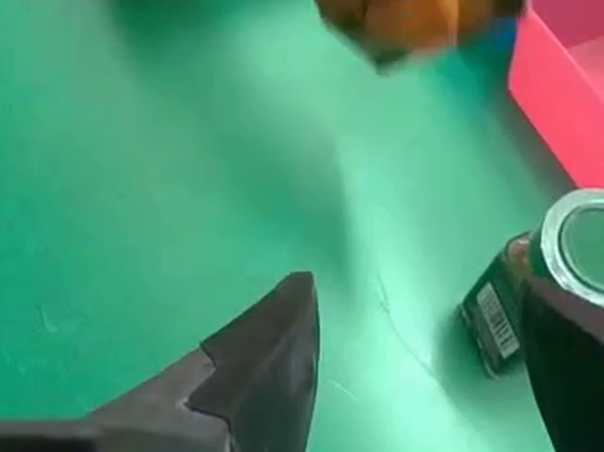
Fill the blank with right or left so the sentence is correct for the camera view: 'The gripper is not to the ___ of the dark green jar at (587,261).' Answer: Right.
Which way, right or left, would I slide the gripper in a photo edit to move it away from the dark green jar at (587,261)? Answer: Left.
